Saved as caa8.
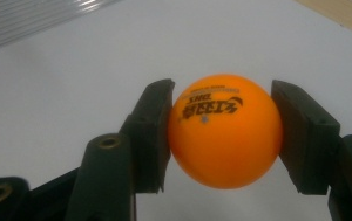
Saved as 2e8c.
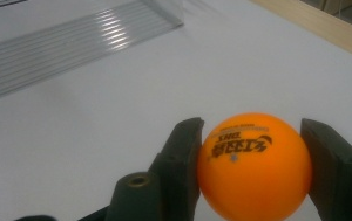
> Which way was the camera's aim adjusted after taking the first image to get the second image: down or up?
up
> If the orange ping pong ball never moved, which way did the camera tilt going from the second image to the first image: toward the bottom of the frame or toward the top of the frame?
toward the bottom of the frame
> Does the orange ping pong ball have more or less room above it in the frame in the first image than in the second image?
less
